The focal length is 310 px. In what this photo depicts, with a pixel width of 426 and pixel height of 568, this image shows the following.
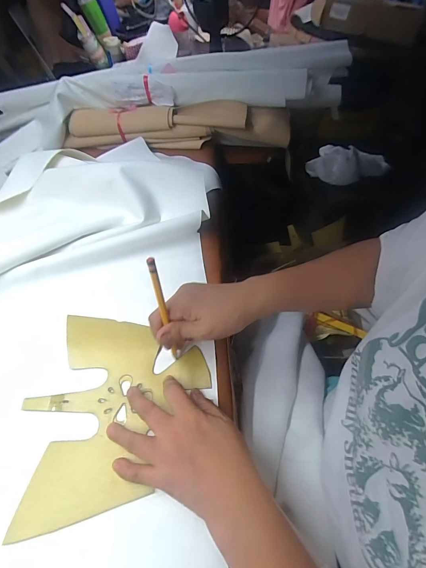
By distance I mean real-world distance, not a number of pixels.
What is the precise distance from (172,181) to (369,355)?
421 mm

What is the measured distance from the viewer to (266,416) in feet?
1.349

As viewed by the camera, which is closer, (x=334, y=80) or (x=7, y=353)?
(x=7, y=353)

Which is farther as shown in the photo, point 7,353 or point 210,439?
point 7,353

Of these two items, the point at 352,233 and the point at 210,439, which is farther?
the point at 352,233

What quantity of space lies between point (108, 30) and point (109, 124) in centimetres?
80.4

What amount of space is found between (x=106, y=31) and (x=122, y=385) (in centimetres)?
139.3

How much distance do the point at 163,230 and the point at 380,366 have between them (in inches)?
14.07

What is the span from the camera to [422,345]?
229mm

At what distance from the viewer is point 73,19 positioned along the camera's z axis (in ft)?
3.751

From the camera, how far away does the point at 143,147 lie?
67.4 centimetres

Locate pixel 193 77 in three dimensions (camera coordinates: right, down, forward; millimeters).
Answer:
(-44, -462, 669)

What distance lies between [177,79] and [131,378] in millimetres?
621

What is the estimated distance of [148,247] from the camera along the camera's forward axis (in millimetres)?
498

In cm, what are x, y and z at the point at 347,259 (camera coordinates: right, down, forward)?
(16.5, -3.0, 38.0)

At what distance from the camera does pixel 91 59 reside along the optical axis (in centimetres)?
123.0

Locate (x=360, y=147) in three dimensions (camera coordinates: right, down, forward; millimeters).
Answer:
(442, -409, 907)

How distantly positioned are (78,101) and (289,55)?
1.627 ft

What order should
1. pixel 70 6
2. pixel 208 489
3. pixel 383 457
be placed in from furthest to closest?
pixel 70 6 → pixel 208 489 → pixel 383 457

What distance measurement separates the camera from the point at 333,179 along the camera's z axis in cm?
94.6

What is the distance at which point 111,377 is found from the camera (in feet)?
1.252

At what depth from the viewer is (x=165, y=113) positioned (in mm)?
672

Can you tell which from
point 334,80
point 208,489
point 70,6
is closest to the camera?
point 208,489
